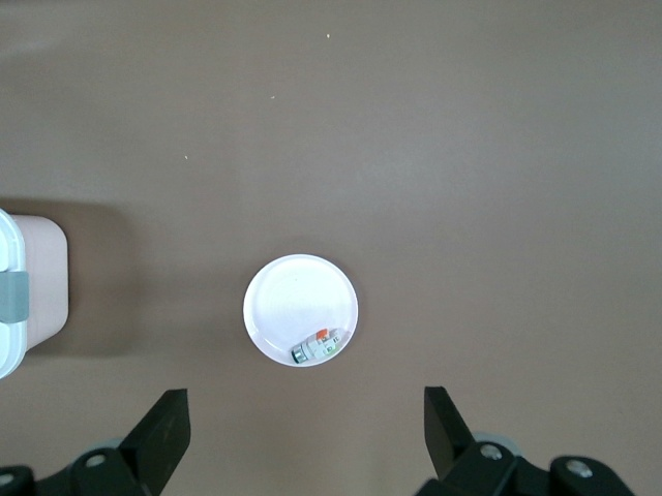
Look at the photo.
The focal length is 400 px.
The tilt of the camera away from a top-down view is 5 degrees.
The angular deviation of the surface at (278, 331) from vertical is 88 degrees.
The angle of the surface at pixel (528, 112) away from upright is 90 degrees.
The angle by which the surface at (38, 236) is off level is 78 degrees.
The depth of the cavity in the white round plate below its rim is 1.1 centimetres.
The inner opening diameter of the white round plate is 17.0 centimetres.
